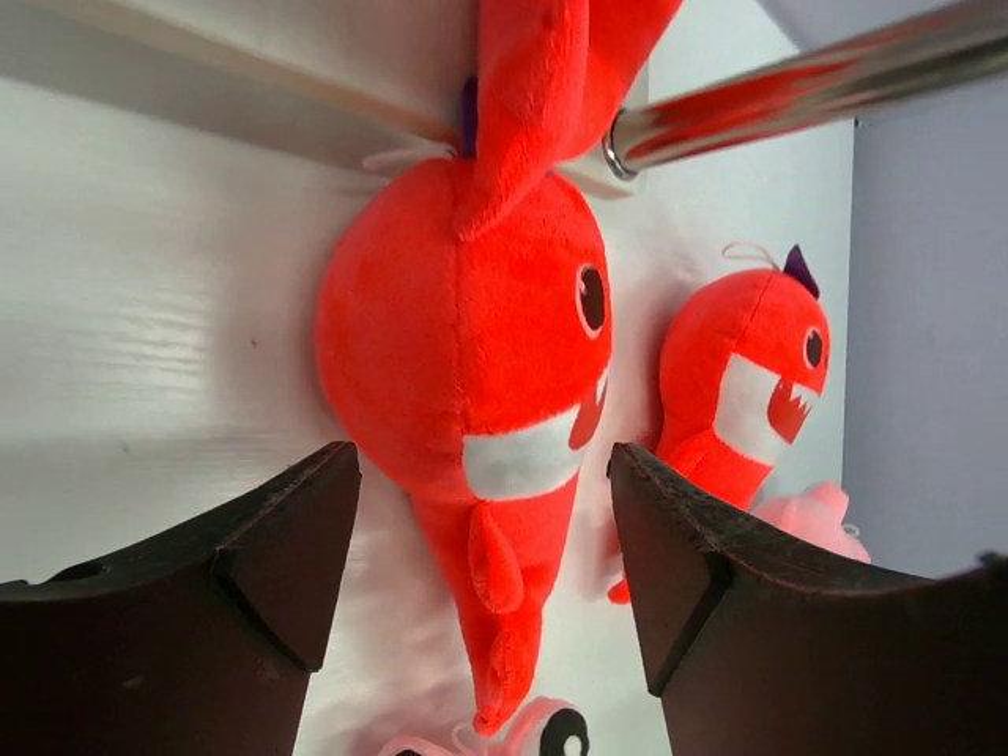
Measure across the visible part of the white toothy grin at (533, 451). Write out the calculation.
True size ≈ 4.9 cm
Edge pixels: (468, 482), (598, 421)
Size in the image = √((598 - 468)² + (482 - 421)²) = 144 px
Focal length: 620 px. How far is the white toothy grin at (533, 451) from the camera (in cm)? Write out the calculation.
Depth = focal length × true size / size in the image = 620 × 4.9 / 144 = 21.1 cm
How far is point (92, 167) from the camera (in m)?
0.18
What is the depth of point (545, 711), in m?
0.25
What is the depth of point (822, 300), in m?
0.64
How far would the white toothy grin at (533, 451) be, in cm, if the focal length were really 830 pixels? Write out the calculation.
Depth = focal length × true size / size in the image = 830 × 4.9 / 144 = 28.2 cm
